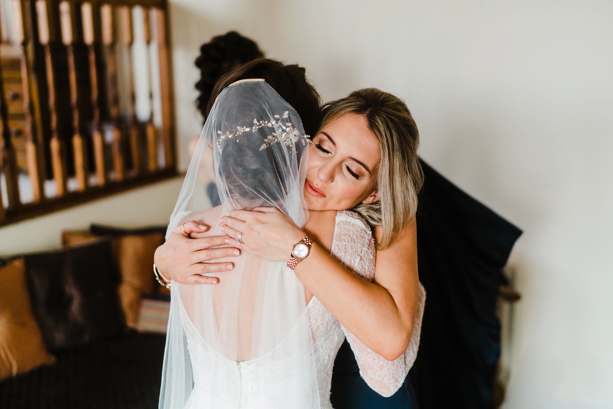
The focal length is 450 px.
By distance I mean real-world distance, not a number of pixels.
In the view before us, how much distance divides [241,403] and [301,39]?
2238 millimetres

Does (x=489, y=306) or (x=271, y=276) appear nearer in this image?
(x=271, y=276)

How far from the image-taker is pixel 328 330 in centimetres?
103

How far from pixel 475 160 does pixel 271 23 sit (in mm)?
1512

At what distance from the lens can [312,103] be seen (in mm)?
1146

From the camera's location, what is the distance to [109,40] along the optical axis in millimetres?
2666

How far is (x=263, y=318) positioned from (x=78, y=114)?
6.93ft

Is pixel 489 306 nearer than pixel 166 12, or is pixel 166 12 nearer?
pixel 489 306

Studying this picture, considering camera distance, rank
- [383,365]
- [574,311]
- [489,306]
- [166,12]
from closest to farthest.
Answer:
[383,365] < [489,306] < [574,311] < [166,12]

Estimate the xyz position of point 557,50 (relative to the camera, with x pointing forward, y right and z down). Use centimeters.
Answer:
(209, 117, -72)

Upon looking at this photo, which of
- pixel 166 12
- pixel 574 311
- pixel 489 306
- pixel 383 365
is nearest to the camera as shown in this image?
pixel 383 365

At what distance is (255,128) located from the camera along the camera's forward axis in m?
0.86

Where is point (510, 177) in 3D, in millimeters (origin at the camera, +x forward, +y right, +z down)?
(2324, 1063, -139)

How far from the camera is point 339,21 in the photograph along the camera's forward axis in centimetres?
257

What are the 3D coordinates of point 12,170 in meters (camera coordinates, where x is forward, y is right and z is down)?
(2.12, -1.40, -0.16)

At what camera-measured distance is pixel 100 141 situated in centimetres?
263

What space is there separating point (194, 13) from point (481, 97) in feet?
6.30

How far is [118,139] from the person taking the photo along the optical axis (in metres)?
2.75

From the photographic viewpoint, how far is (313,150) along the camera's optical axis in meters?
1.09

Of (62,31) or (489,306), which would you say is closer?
(489,306)

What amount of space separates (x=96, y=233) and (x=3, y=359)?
2.61 feet

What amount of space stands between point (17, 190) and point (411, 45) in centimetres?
213

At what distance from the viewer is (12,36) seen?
7.88ft
